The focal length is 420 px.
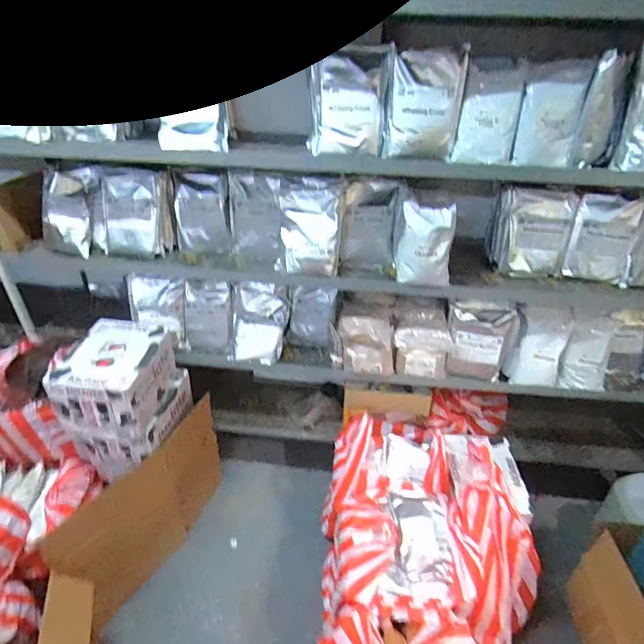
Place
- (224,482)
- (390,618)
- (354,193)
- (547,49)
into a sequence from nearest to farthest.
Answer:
(547,49) < (390,618) < (354,193) < (224,482)

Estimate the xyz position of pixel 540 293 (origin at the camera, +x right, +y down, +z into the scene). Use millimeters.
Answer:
(693, -91, 1319)

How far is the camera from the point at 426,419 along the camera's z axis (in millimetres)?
1548

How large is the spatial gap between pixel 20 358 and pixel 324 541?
123.4 cm

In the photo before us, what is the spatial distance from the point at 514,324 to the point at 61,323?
1643mm

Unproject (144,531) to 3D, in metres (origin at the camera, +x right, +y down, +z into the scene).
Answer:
(-0.586, 0.690, 1.370)

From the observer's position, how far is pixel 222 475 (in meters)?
1.613

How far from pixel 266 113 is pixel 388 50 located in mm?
414

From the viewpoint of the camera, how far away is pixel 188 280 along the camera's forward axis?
4.809 feet

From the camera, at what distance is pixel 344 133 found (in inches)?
45.41

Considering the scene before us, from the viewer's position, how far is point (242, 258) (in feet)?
4.689

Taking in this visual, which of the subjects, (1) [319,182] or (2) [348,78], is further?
(1) [319,182]

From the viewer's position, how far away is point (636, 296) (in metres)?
1.326

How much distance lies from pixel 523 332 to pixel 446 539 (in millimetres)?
684

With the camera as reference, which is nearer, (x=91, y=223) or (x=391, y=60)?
(x=391, y=60)

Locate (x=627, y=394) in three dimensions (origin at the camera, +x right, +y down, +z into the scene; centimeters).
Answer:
(101.7, 24.1, 138.4)

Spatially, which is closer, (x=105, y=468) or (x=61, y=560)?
(x=61, y=560)

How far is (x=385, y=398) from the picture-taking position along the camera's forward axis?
153.5cm

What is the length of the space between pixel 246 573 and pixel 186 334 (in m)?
0.881

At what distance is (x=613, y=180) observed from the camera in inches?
40.98

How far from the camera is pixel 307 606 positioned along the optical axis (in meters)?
1.440

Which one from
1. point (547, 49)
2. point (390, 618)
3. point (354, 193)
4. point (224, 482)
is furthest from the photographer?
point (224, 482)

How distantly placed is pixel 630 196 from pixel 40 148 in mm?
1800
